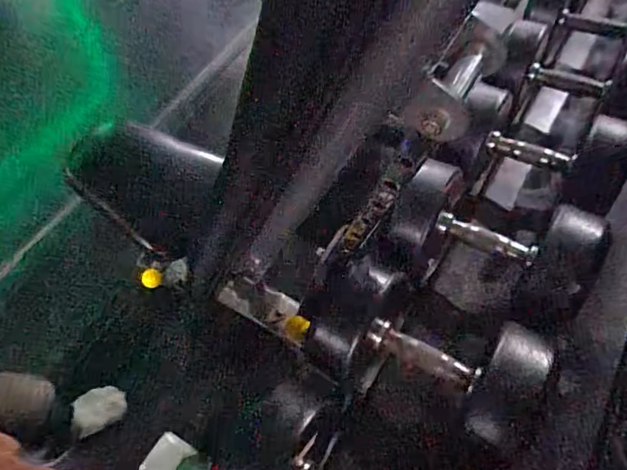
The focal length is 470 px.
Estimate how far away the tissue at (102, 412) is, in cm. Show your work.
Edge pixels: (71, 424), (125, 393)
Real span ≈ 15.8 cm
Apparent span = sqrt((125 - 71)^2 + (424 - 393)^2) = 62 px
Distance = focal length * real span / apparent span = 470 * 15.8 / 62 = 119.8 cm
